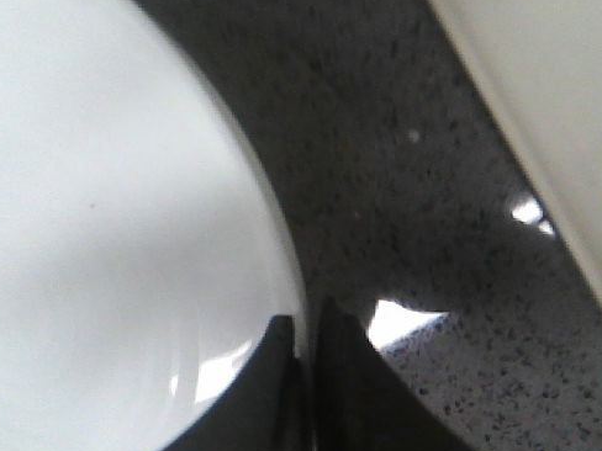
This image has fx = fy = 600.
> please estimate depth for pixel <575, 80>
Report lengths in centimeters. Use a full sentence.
The camera is separated from pixel <575, 80> by 14.5 cm.
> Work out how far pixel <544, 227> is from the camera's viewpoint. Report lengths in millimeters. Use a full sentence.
Looking through the camera, pixel <544, 227> is about 157 mm away.
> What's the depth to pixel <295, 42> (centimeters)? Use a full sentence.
The estimated depth of pixel <295, 42> from the camera is 16.3 cm.
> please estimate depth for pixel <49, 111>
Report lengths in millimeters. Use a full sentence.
The camera sees pixel <49, 111> at a depth of 151 mm.
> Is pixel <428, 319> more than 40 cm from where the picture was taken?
No.
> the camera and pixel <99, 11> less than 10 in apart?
Yes.
